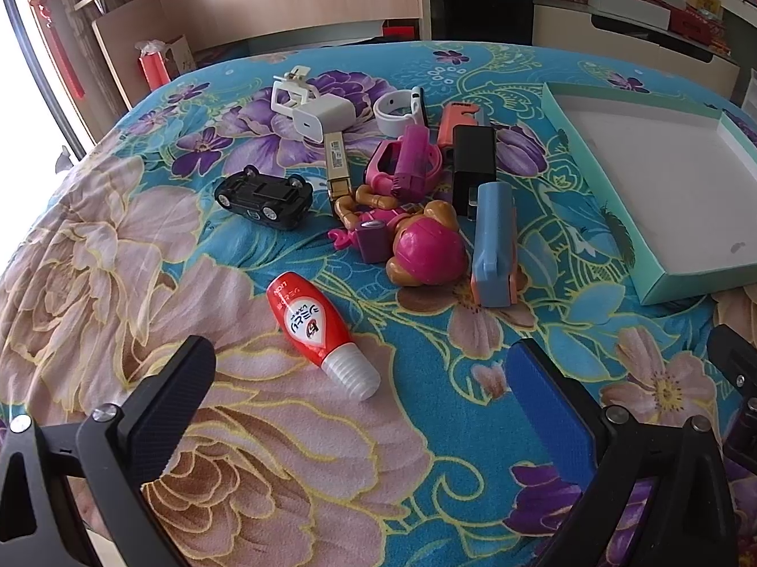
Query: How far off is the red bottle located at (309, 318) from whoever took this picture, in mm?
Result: about 161 mm
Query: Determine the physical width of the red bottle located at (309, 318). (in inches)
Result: about 1.0 in
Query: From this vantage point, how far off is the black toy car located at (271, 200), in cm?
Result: about 21.6 cm
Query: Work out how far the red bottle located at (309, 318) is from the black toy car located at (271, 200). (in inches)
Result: about 3.5 in
